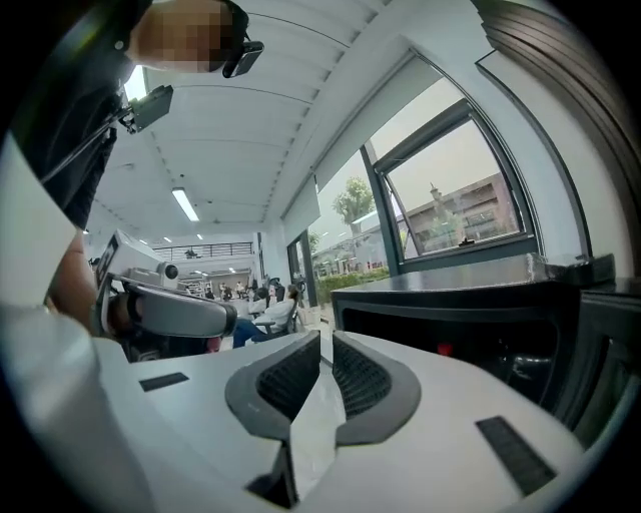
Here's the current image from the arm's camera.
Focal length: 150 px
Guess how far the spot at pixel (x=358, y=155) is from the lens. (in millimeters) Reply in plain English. In camera coordinates, the spot at pixel (x=358, y=155) has a depth of 1219 mm.
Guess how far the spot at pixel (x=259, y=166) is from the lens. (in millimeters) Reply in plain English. In camera coordinates, the spot at pixel (x=259, y=166) has a depth of 1831 mm.
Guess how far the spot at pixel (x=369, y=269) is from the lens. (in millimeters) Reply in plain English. In camera coordinates, the spot at pixel (x=369, y=269) has a depth of 1276 mm.
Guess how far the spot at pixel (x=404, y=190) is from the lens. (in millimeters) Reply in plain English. In camera coordinates, the spot at pixel (x=404, y=190) has a depth of 920 mm.
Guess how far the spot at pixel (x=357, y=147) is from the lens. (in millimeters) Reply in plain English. In camera coordinates, the spot at pixel (x=357, y=147) has a depth of 1123 mm.
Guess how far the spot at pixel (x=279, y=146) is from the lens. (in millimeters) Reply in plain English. In camera coordinates, the spot at pixel (x=279, y=146) has a depth of 1597 mm.
